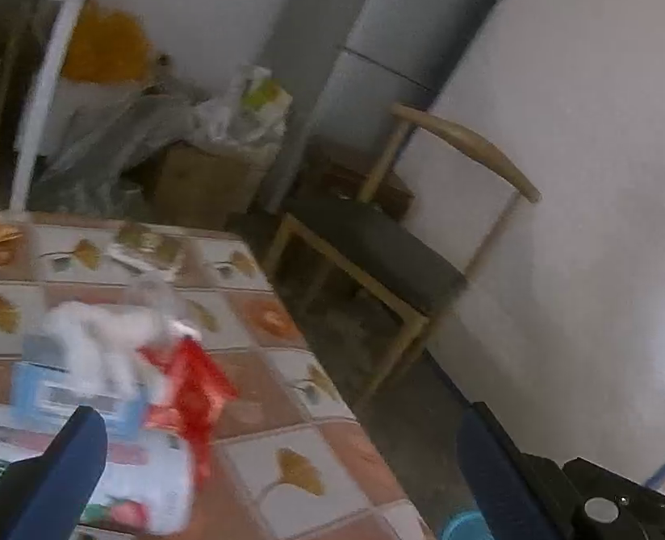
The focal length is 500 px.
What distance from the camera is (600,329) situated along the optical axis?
4.052 feet

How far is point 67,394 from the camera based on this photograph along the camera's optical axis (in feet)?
0.71

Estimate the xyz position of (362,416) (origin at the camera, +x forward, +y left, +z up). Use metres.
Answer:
(1.246, -0.082, -0.377)

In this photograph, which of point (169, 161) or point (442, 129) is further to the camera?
point (169, 161)

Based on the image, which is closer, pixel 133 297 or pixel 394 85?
pixel 133 297

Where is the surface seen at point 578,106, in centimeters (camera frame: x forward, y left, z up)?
(138.2, -79.1, 51.6)

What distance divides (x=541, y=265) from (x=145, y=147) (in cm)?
121.8

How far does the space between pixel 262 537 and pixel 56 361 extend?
183 millimetres

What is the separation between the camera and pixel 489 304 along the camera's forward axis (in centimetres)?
151.7

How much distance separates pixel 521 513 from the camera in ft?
0.26

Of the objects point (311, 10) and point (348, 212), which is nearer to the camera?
point (348, 212)

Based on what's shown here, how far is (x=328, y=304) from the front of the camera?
1.64 m

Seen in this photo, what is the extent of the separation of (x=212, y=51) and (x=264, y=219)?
2.735 ft

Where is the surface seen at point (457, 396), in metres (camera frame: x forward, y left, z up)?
(1.541, -0.412, -0.405)

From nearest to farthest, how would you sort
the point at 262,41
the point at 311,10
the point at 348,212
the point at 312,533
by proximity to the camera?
the point at 312,533, the point at 348,212, the point at 311,10, the point at 262,41

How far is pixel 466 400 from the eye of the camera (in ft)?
4.97

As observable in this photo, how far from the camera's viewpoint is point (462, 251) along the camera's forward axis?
5.387 ft

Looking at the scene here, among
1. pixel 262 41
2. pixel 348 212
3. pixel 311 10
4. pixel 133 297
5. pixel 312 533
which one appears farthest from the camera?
pixel 262 41

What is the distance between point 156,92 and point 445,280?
1.26 meters

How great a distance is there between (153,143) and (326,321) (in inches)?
29.81

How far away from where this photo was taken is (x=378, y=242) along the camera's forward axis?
1.14m

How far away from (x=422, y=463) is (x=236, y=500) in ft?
3.22

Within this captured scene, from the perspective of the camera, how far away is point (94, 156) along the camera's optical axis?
127.3cm
